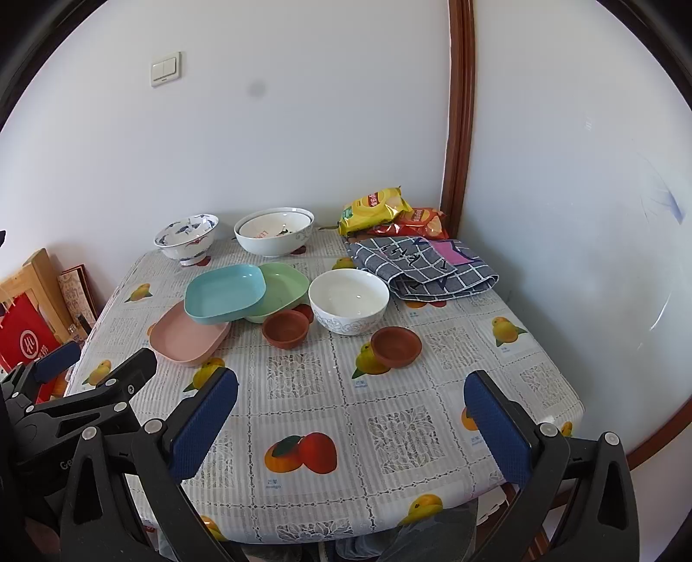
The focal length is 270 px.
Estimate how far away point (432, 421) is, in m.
0.297
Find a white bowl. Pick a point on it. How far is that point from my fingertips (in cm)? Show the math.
Where the fingertips would meet: at (353, 368), depth ~ 12.9 cm
White bowl: at (349, 301), depth ~ 45.0 cm
Ahead = object depth - fingertip depth = 45.0 - 12.9 = 32.1 cm
Right of the fingertips ~ -0.4 cm
Down from the fingertips ~ -2.5 cm
Distance = sqrt(ahead**2 + right**2 + down**2) = sqrt(32.1**2 + (-0.4)**2 + (-2.5)**2) = 32.2 cm
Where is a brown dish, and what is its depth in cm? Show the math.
Location: (395, 346)
Edges: (371, 347), (421, 347)
Apparent size = 421 - 371 = 50 px
True size ~ 7.1 cm
Distance = focal length * true size / apparent size = 270 * 7.1 / 50 = 38.3 cm
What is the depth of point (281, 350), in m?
0.390
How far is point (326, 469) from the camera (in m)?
0.250
